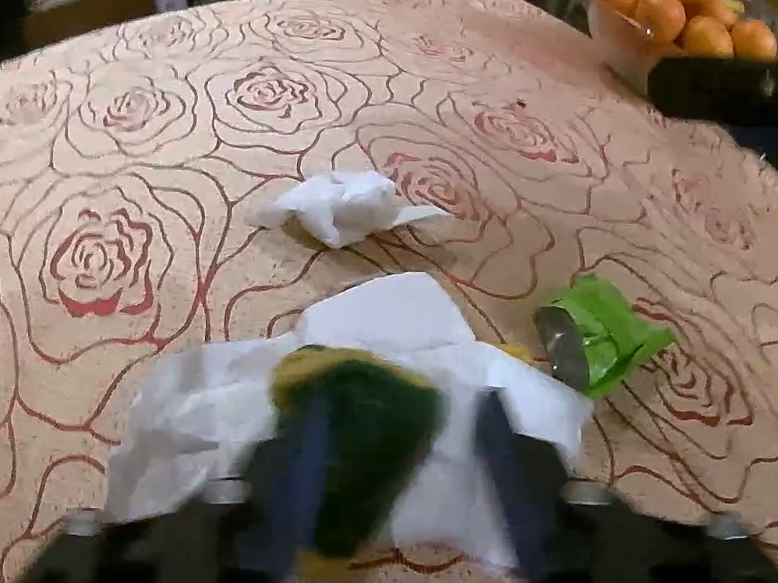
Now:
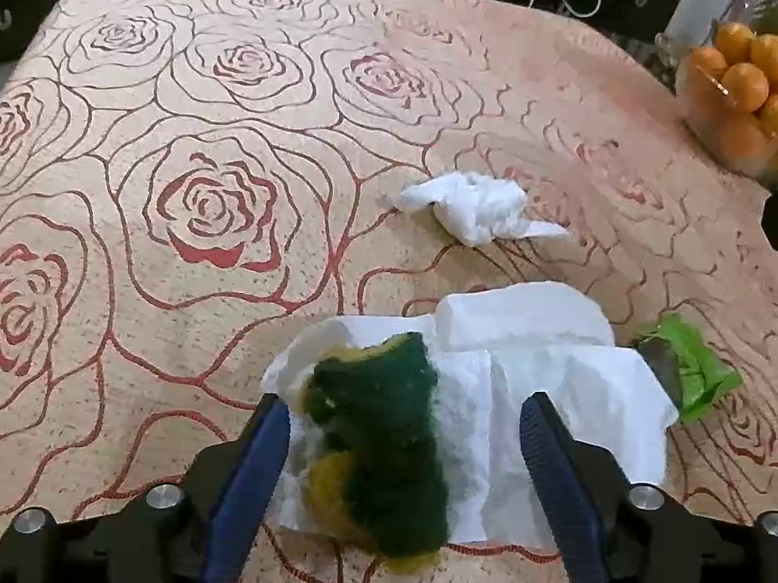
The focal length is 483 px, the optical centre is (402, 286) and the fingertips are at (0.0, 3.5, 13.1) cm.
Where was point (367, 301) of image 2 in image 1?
[233, 324]
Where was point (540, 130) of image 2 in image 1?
[433, 107]
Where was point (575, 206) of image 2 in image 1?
[468, 179]
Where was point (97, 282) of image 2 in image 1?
[5, 350]
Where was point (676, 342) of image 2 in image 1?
[576, 310]
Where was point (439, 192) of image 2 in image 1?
[293, 200]
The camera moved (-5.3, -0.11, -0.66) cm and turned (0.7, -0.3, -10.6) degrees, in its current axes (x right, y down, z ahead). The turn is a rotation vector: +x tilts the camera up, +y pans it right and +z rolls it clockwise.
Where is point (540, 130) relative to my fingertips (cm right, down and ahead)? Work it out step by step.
Same point in image 1: (433, 107)
Lens distortion: too large to triangulate
Estimated depth ≈ 31.5 cm
Right of the camera ≈ 9.7 cm
Down from the camera ≈ -10.9 cm
From the fingertips = (right, down, depth) - fingertips = (9.7, -10.9, 31.5) - (0.0, 3.5, 13.1) = (9.7, -14.4, 18.4) cm
If I closed now, would that point be between the fingertips? no
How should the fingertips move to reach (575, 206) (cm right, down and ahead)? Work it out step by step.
Same point in image 1: (468, 179)
Lens distortion: too large to triangulate
Estimated depth ≈ 26.5 cm
Right of the camera ≈ 10.1 cm
Down from the camera ≈ -4.6 cm
From the fingertips = (right, down, depth) - fingertips = (10.1, -4.6, 26.5) - (0.0, 3.5, 13.1) = (10.1, -8.1, 13.4) cm
If I closed now, would that point be between the fingertips? no
